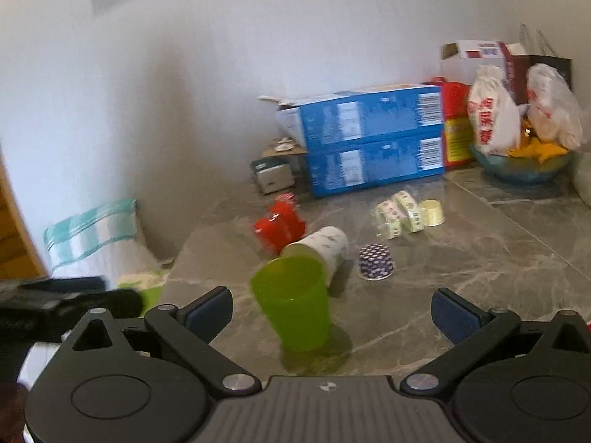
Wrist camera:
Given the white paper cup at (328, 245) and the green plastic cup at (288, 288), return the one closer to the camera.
the green plastic cup
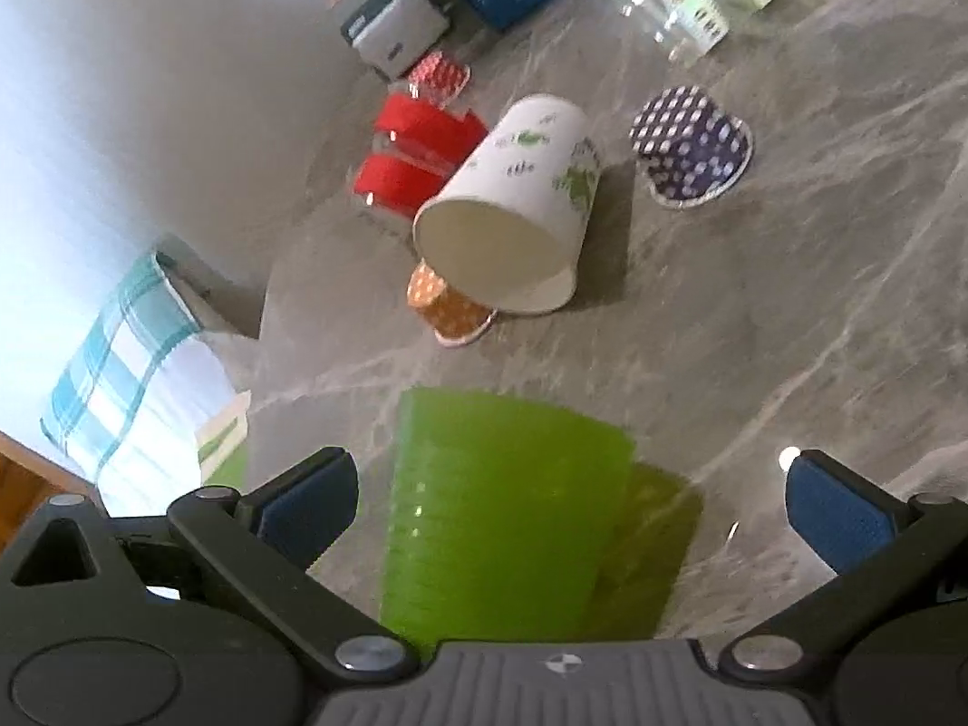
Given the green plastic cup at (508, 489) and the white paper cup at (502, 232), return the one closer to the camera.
the green plastic cup
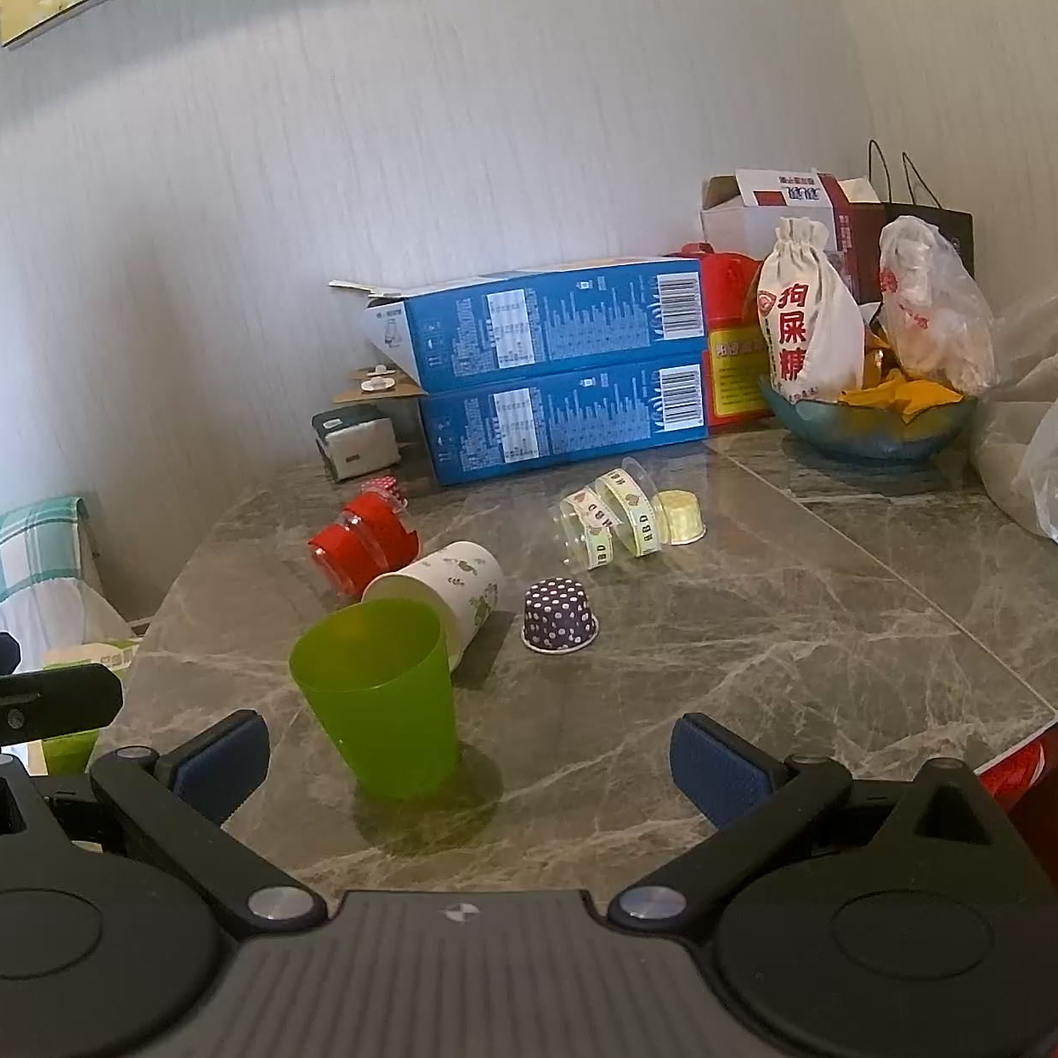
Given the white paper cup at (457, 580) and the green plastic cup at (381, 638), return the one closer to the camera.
the green plastic cup
